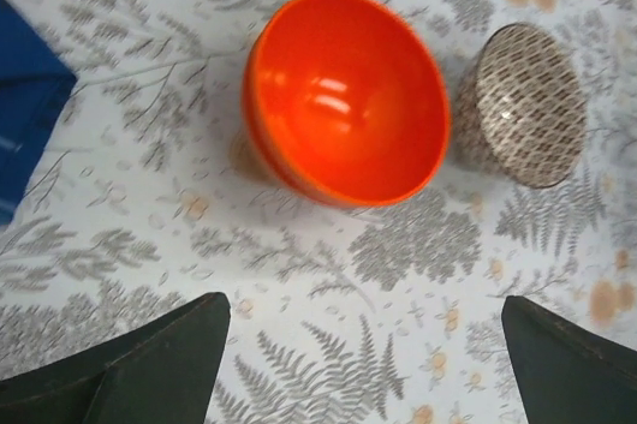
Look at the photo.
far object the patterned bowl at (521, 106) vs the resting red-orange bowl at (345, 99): The patterned bowl.
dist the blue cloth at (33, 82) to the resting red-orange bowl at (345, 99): 6.1 inches.
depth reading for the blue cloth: 8.7 inches.
